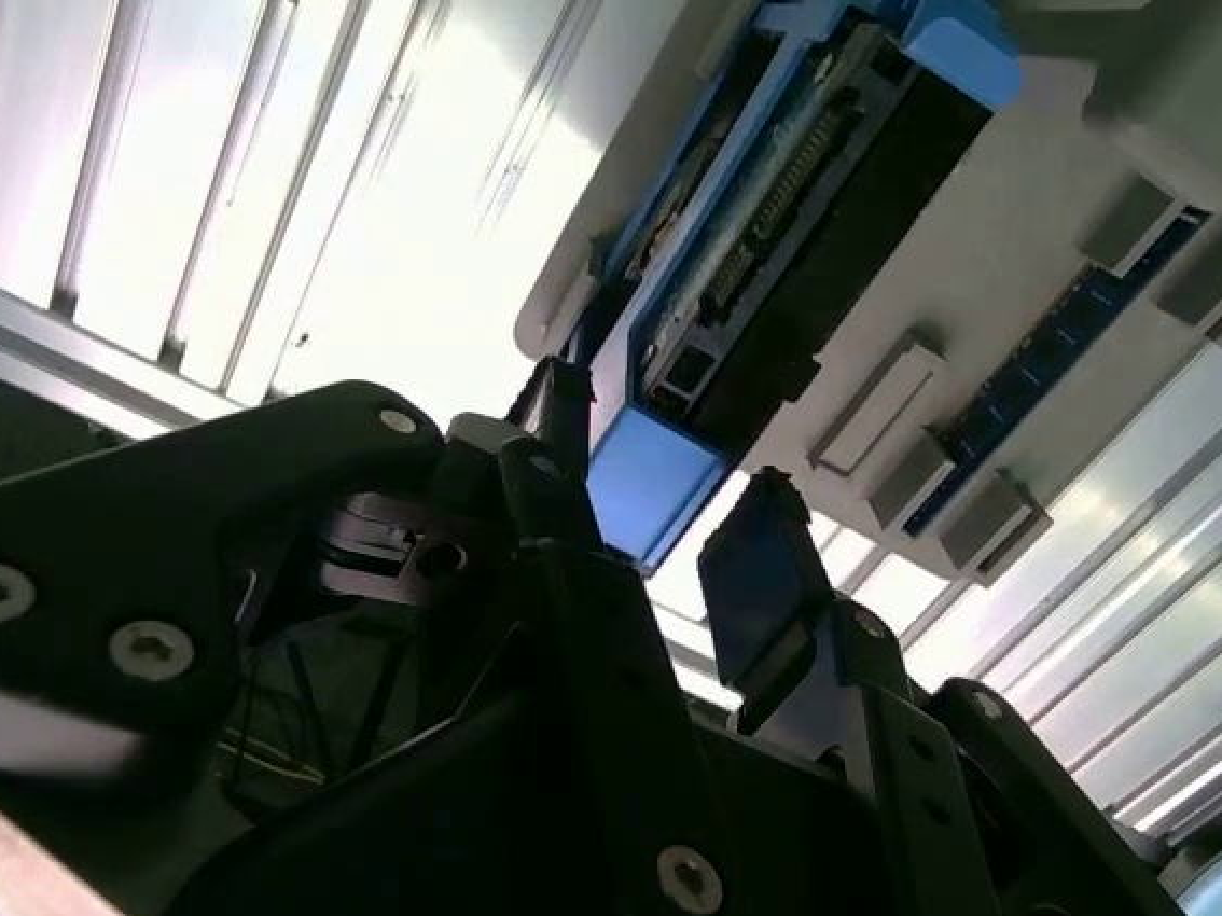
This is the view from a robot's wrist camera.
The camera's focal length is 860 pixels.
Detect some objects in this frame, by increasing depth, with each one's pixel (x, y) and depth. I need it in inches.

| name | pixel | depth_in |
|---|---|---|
| light blue plastic object | [966, 44] | 4.4 |
| light blue plastic object | [649, 479] | 6.1 |
| blue circuit board strip | [1089, 307] | 10.7 |

